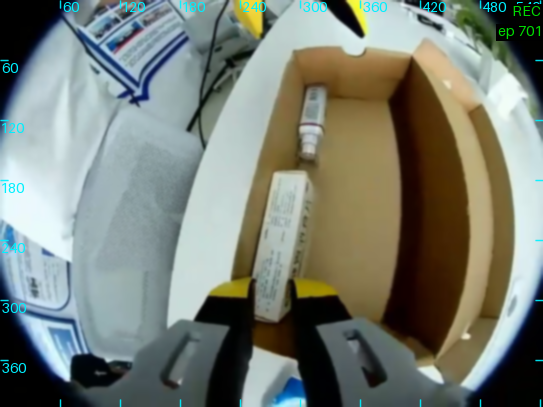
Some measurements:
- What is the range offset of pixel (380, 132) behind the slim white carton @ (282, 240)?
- 6.1 cm
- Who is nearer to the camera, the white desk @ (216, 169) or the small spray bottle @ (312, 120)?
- the small spray bottle
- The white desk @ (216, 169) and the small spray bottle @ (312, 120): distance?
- 15.4 cm
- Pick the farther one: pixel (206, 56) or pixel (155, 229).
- pixel (206, 56)
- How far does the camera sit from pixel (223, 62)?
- 158.2 cm
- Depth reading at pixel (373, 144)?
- 18.5 cm
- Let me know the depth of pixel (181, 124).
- 147.9 cm
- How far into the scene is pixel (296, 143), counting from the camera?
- 19.4 cm
